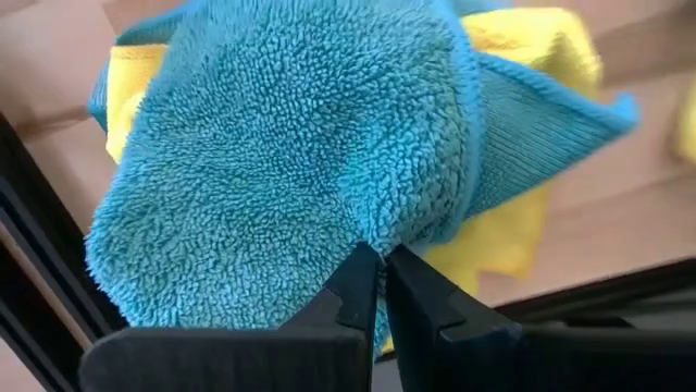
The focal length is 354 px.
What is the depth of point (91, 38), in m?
0.176
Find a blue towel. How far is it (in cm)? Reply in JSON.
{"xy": [294, 163], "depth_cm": 11.0}
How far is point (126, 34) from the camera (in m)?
0.164
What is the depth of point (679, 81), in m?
0.167
